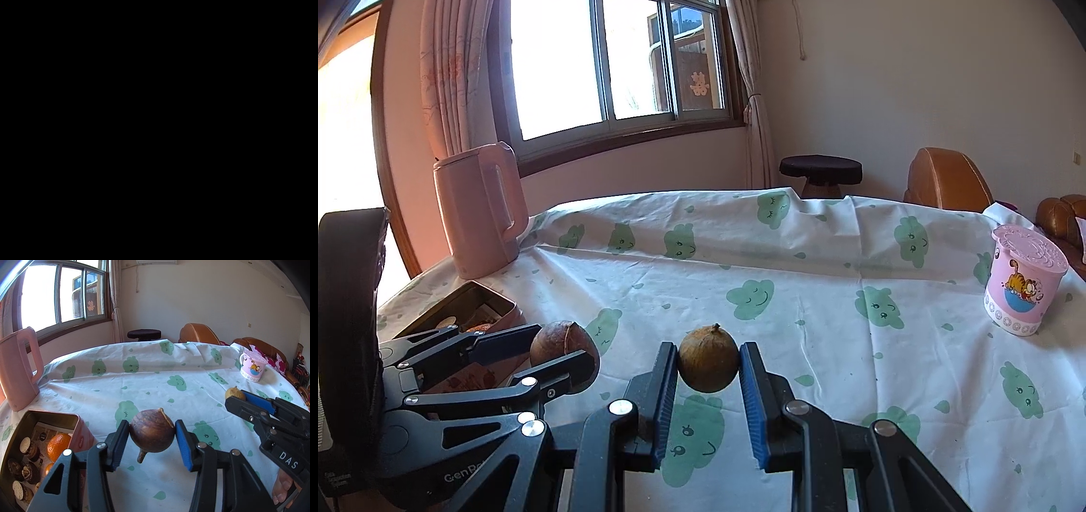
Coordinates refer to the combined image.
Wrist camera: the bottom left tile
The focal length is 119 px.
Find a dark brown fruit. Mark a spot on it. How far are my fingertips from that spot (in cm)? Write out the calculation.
Where the fingertips would meet: pixel (151, 423), depth ≈ 13.1 cm
Dark brown fruit: pixel (152, 432), depth ≈ 10.3 cm
Ahead = object depth - fingertip depth = 10.3 - 13.1 = -2.8 cm
Right of the fingertips ≈ 0.1 cm
Down from the fingertips ≈ 0.1 cm
Distance = √(ahead² + right² + down²) = √((-2.8)² + 0.1² + 0.1²) = 2.8 cm
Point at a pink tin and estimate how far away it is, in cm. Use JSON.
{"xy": [77, 428], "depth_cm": 12.0}
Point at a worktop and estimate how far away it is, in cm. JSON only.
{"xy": [155, 384], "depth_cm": 27.1}
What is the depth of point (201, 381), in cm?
28.3
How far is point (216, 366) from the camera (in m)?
0.346
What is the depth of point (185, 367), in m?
0.330
